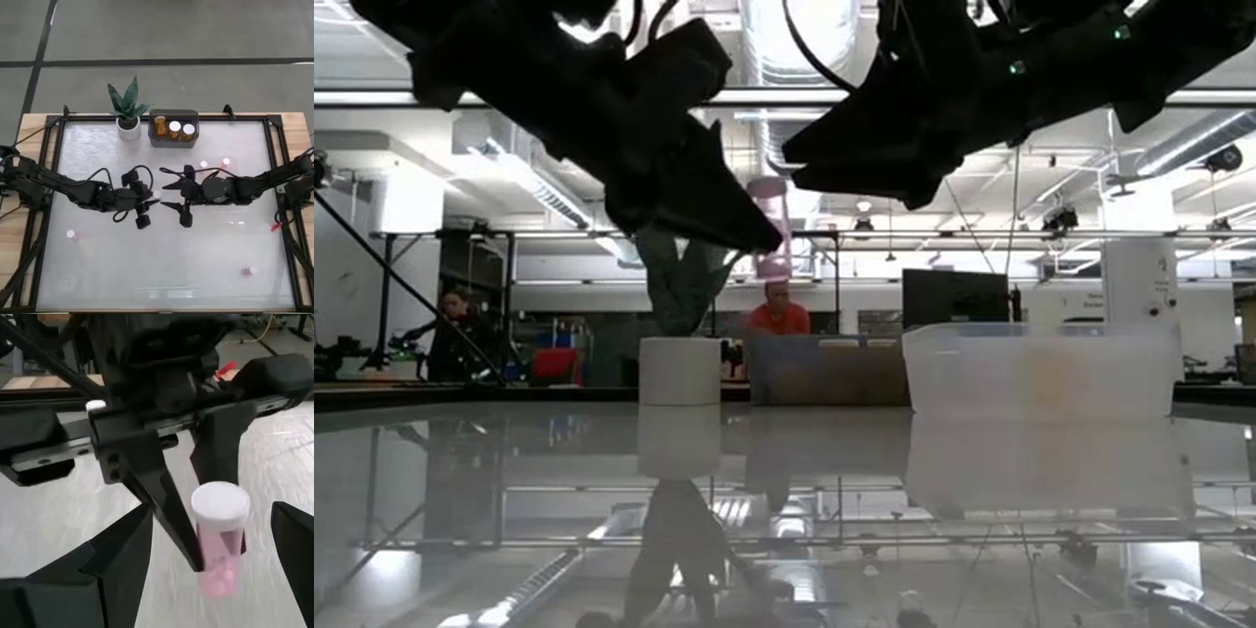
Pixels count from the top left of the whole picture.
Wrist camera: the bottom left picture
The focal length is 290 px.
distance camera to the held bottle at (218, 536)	12.3 cm
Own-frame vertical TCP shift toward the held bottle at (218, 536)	down
